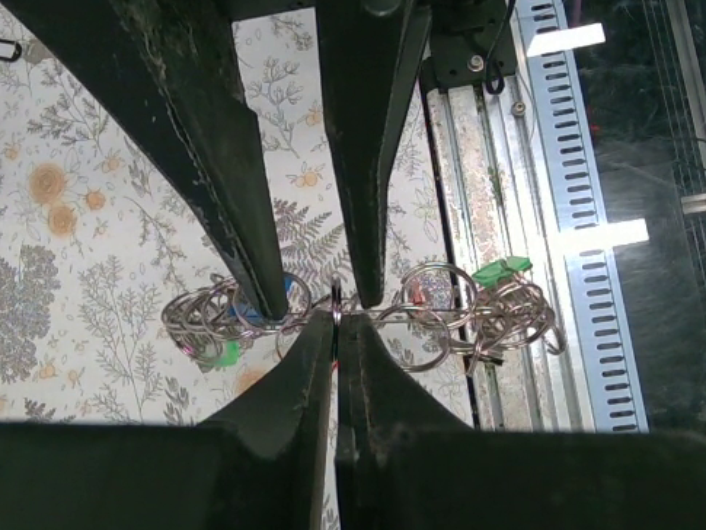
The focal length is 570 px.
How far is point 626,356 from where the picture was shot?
18.03 inches

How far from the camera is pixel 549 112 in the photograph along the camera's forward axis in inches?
19.08

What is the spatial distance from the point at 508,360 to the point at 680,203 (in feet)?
0.627

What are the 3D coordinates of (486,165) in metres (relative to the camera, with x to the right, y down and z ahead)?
(0.116, -0.086, 0.488)

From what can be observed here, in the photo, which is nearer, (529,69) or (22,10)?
(22,10)

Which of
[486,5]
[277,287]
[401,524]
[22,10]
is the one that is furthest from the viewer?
[486,5]

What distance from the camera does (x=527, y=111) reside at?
0.487 m

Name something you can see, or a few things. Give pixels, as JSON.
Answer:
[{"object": "thin metal keyring", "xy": [339, 307]}]

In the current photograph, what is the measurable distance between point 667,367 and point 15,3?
49.2 cm

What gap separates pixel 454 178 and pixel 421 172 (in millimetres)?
29

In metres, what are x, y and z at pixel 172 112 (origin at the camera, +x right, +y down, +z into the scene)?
(-0.033, -0.028, 0.101)

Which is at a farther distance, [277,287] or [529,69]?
[529,69]

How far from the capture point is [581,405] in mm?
459

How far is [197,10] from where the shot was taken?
11.8 centimetres

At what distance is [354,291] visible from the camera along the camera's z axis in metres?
0.493

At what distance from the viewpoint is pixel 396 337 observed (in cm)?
48.5

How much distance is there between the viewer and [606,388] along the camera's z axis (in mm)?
458

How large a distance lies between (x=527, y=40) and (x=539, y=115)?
70mm
